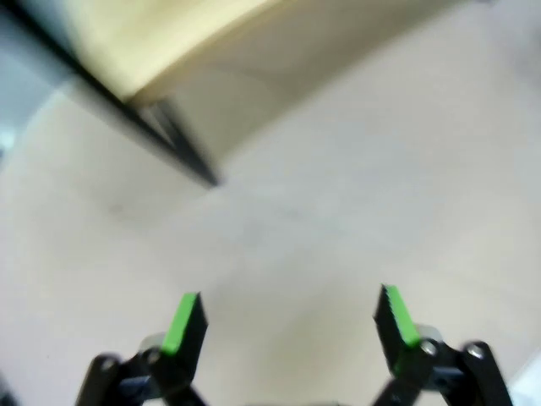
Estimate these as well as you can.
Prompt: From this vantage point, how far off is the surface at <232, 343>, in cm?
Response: 25.1 cm.

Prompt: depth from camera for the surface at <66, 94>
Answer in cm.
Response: 28.8 cm.

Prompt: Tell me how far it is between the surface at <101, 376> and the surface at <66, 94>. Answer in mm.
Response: 342 mm.

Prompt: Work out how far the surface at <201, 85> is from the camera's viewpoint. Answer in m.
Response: 0.276 m.

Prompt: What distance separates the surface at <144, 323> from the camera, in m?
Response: 0.257 m.

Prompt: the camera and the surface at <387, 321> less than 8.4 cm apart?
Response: No.

